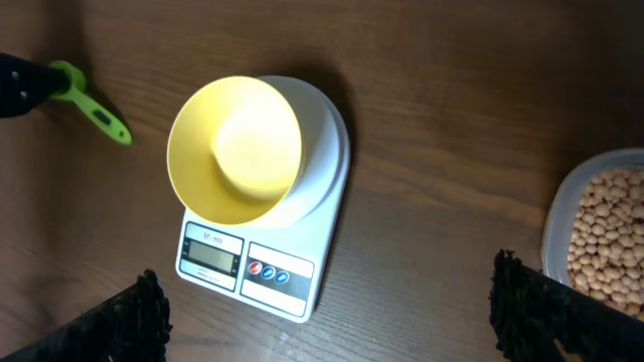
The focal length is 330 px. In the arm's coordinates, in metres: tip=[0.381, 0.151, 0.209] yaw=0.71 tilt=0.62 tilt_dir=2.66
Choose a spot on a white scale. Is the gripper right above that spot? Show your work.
White scale: at (256, 262)
Going straight down, the gripper lands at: (379, 248)
Error right in the picture ≈ -0.115 m
Error up in the picture ≈ -0.016 m
Picture right, in the arm's axes = (cos(yaw), sin(yaw)) = (cos(0.71), sin(0.71)) = (0.758, 0.652)
Picture up, in the arm's axes = (-sin(yaw), cos(yaw)) = (-0.652, 0.758)
Move = error right × picture right + error up × picture up = -0.115 × (0.758, 0.652) + (-0.016) × (-0.652, 0.758) = (-0.077, -0.087) m
Goal = tip + move = (0.381, 0.151) + (-0.077, -0.087) = (0.304, 0.064) m
Length of the move = √((-0.077)² + (-0.087)²) = 0.116 m
Lined up (within 0.02 m)? 0.116 ≥ 0.02, so no
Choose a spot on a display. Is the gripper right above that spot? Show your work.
Display: at (202, 252)
Going straight down, the gripper lands at: (379, 248)
Error right in the picture ≈ -0.175 m
Error up in the picture ≈ -0.008 m
Picture right, in the arm's axes = (cos(yaw), sin(yaw)) = (cos(0.71), sin(0.71)) = (0.758, 0.652)
Picture up, in the arm's axes = (-sin(yaw), cos(yaw)) = (-0.652, 0.758)
Move = error right × picture right + error up × picture up = -0.175 × (0.758, 0.652) + (-0.008) × (-0.652, 0.758) = (-0.127, -0.120) m
Goal = tip + move = (0.381, 0.151) + (-0.127, -0.120) = (0.254, 0.031) m
Length of the move = √((-0.127)² + (-0.120)²) = 0.175 m
Lined up (within 0.02 m)? 0.175 ≥ 0.02, so no
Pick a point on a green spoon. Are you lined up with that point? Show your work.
Green spoon: at (95, 111)
Going straight down, the gripper lands at: (379, 248)
Error right in the picture ≈ -0.329 m
Error up in the picture ≈ 0.152 m
Picture right, in the arm's axes = (cos(yaw), sin(yaw)) = (cos(0.71), sin(0.71)) = (0.758, 0.652)
Picture up, in the arm's axes = (-sin(yaw), cos(yaw)) = (-0.652, 0.758)
Move = error right × picture right + error up × picture up = -0.329 × (0.758, 0.652) + 0.152 × (-0.652, 0.758) = (-0.348, -0.099) m
Goal = tip + move = (0.381, 0.151) + (-0.348, -0.099) = (0.033, 0.052) m
Length of the move = √((-0.348)² + (-0.099)²) = 0.362 m
Lined up (within 0.02 m)? 0.362 ≥ 0.02, so no
